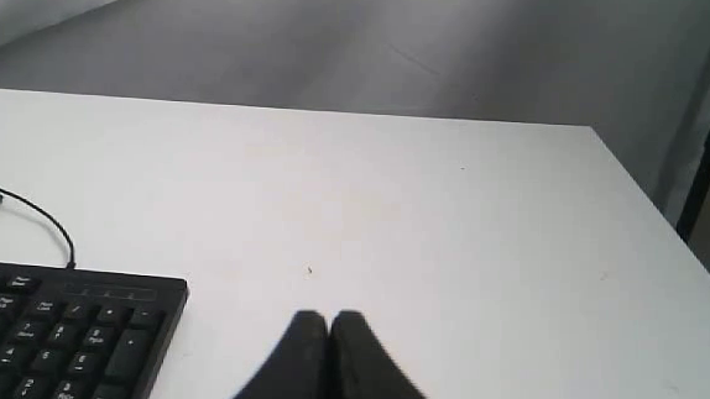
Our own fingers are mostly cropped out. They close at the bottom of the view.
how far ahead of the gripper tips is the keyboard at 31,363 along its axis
172 mm
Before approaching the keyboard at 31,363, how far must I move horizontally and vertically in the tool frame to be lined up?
Left: 149 mm, down: 109 mm
